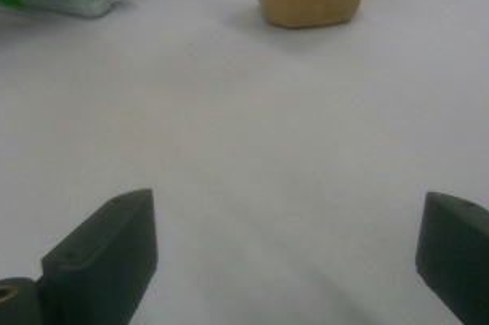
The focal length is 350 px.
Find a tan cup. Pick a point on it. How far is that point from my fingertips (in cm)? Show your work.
Where the fingertips would meet: at (281, 210), depth ~ 11.2 cm
Tan cup: at (294, 10), depth ~ 25.1 cm
Forward = object depth - fingertip depth = 25.1 - 11.2 = 13.9 cm
Right of the fingertips ~ 2.0 cm
Down from the fingertips ~ -13.5 cm
Total distance = sqrt(forward**2 + right**2 + down**2) = sqrt(13.9**2 + 2.0**2 + (-13.5)**2) = 19.5 cm
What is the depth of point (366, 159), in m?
0.178
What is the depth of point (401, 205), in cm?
16.0
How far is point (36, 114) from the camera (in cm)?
20.8
